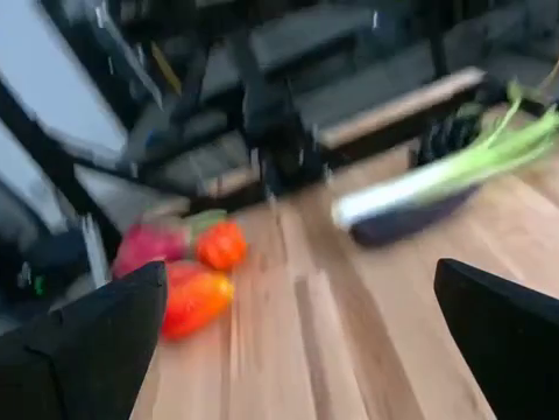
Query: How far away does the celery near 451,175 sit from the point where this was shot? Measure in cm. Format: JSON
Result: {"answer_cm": 48.7}
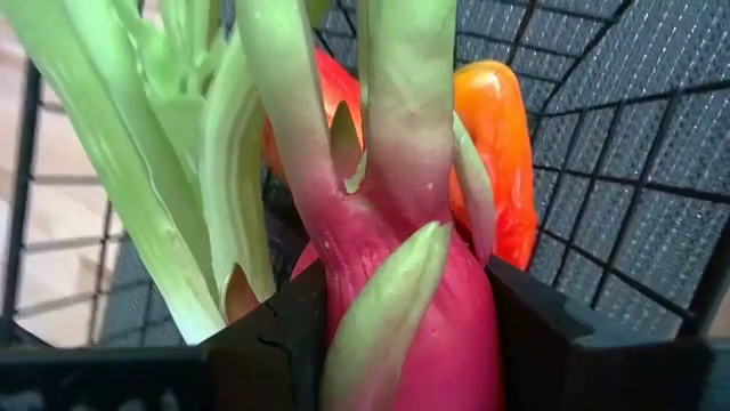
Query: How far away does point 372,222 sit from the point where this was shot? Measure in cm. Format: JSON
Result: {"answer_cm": 8.1}
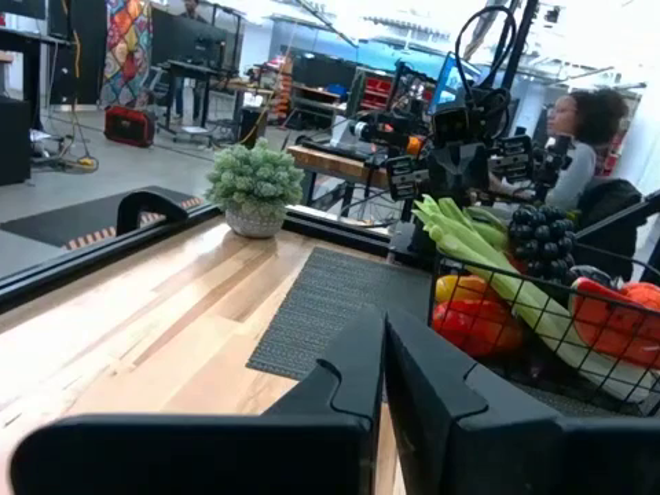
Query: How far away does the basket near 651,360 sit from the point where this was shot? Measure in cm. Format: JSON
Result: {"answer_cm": 44.0}
